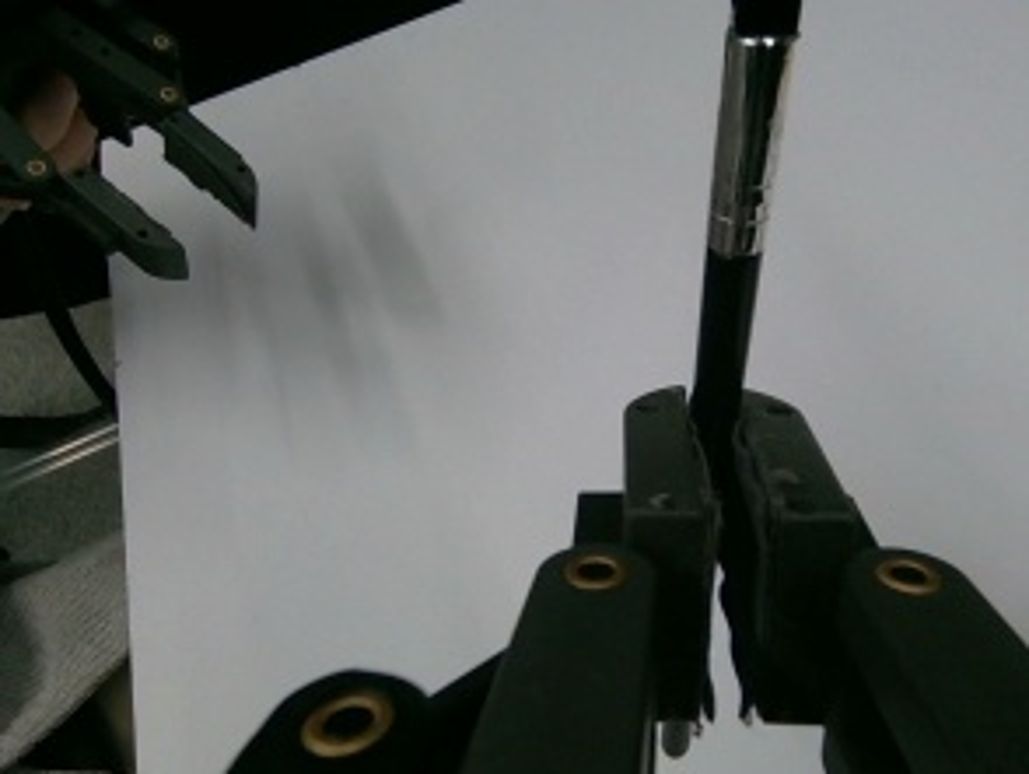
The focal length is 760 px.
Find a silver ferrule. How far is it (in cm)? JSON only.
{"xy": [757, 61], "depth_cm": 7.2}
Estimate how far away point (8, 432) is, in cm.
122.0
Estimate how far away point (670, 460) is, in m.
0.089
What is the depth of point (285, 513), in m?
0.294
